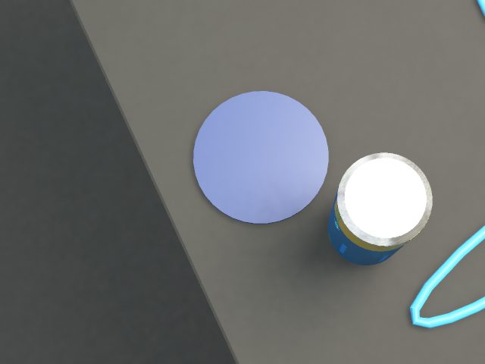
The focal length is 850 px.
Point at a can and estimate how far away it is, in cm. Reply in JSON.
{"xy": [378, 208], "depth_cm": 47.3}
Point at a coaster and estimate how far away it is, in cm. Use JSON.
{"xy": [261, 157], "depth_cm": 61.5}
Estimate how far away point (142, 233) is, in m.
1.26
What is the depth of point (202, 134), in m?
0.62
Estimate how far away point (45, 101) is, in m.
1.31
